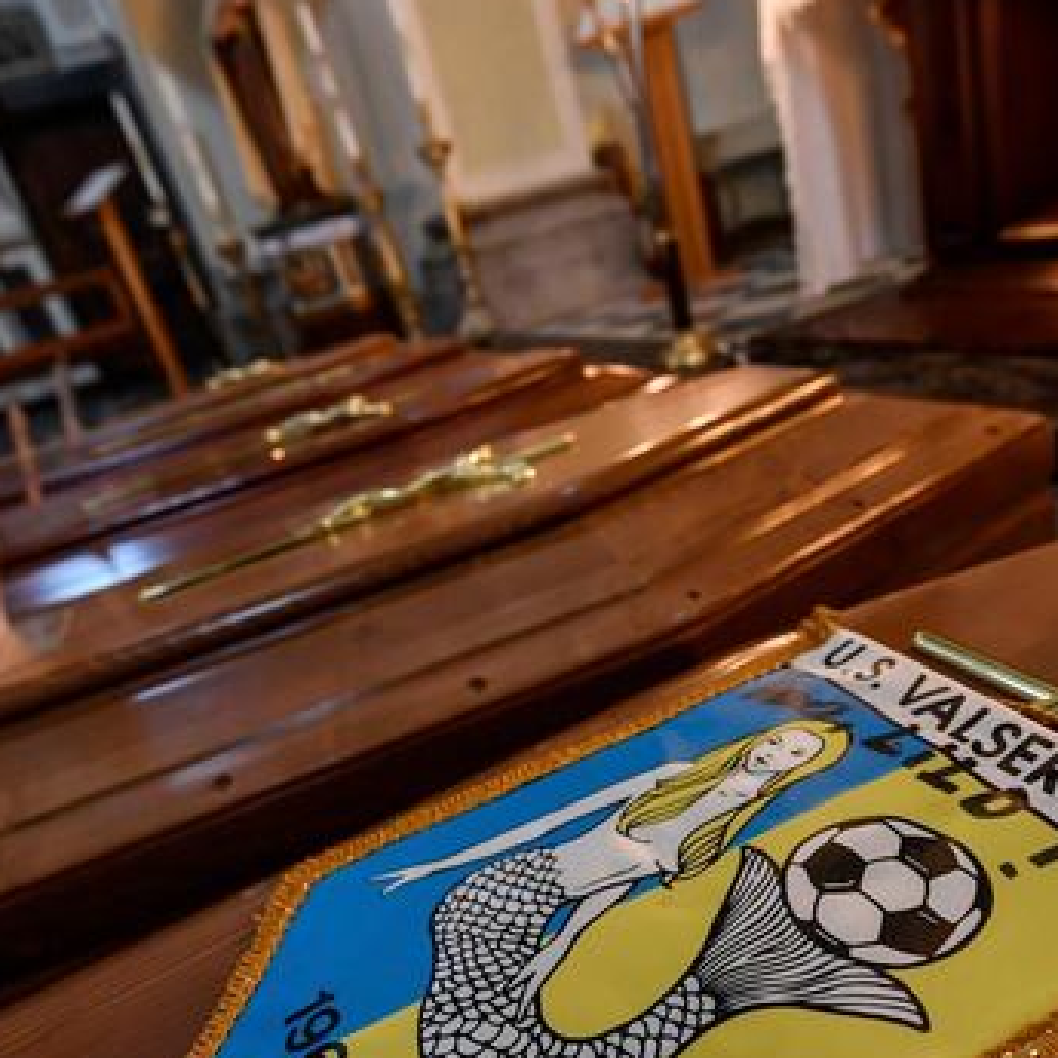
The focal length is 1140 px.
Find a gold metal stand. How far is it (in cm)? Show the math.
Location: (455, 228)
Edge pixels: (421, 102), (483, 335)
Size in the image = sqrt((483 - 421)**2 + (335 - 102)**2) = 241 px
True size ~ 82.3 cm
Depth = focal length * true size / size in the image = 1140 * 82.3 / 241 = 389.3 cm
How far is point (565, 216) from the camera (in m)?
4.598
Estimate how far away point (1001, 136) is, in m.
2.695
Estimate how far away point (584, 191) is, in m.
4.651
